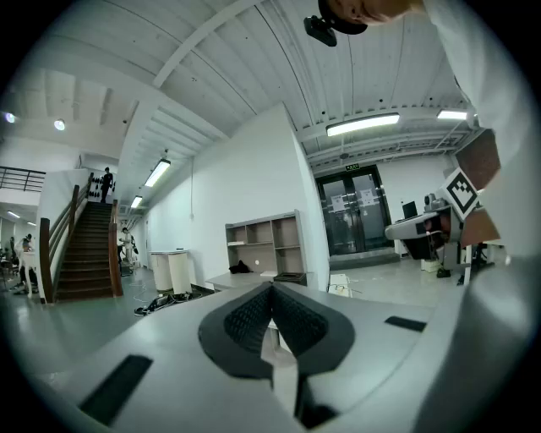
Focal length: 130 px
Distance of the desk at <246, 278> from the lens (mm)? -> The depth is 1224 mm.
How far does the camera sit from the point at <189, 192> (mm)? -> It's about 2268 mm away.
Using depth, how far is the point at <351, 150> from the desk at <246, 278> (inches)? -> It comes to 123.6 in.
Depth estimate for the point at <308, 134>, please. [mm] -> It's roughly 2002 mm from the lens.
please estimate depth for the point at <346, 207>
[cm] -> Roughly 337.8 cm.
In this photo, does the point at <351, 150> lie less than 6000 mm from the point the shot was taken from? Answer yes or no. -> Yes
